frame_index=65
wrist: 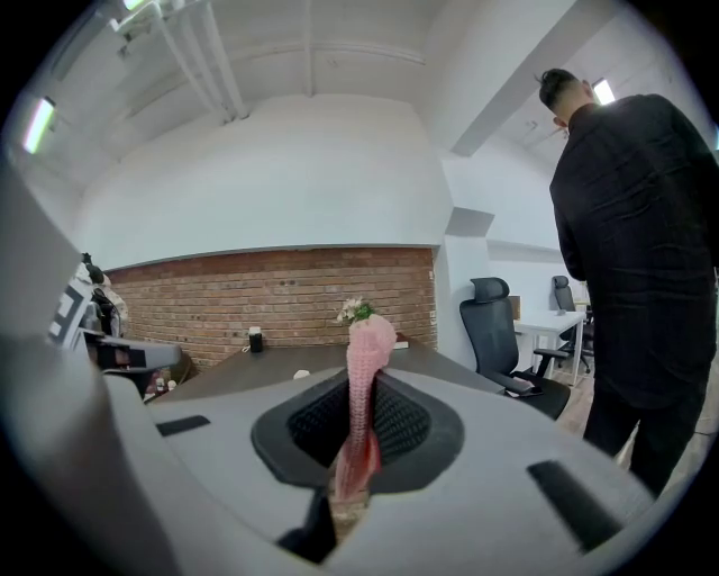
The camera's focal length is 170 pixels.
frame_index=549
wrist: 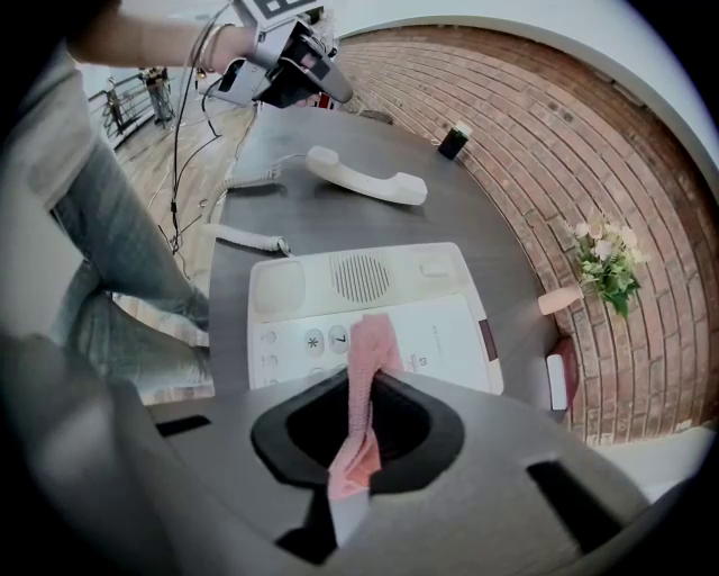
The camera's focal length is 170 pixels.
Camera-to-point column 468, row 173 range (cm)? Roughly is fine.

58cm.

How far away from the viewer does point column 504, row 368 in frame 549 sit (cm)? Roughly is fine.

22cm.

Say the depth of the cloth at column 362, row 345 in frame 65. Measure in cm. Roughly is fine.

9cm.

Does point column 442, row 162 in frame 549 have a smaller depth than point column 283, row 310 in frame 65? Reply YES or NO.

YES.

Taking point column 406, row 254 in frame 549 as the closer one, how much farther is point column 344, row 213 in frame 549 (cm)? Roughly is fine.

7cm.

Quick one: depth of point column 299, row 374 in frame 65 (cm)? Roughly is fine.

57cm.

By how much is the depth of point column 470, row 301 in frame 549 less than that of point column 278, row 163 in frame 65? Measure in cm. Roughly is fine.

89cm.

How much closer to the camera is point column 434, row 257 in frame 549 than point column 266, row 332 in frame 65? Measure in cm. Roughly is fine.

91cm.

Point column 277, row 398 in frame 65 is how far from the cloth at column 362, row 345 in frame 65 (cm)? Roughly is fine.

5cm.

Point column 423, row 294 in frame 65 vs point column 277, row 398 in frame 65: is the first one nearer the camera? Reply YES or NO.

NO.

